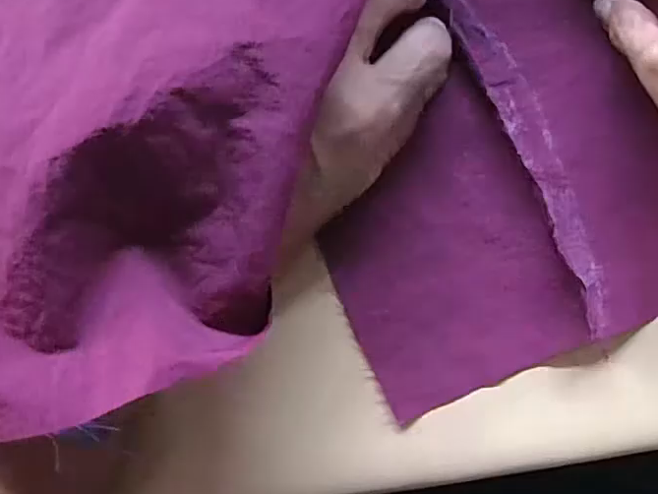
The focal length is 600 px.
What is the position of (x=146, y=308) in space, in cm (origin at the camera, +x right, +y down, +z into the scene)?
(-5.1, 1.5, 16.1)

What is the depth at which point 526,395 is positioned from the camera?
0.686 ft

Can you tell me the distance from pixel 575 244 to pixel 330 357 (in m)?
0.100

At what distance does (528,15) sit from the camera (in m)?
0.220

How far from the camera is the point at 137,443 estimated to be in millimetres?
232

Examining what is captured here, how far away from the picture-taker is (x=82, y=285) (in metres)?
0.165

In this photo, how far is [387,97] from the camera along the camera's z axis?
0.187m

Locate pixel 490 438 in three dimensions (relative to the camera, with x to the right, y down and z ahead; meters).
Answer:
(0.060, 0.070, 0.209)

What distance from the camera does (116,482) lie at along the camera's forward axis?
0.744 feet

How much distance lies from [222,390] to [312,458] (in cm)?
4.4

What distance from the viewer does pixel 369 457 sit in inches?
8.57

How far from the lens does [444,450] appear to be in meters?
0.212

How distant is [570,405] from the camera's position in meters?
0.204

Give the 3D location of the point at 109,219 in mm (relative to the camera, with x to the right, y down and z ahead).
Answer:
(-61, -10, 162)
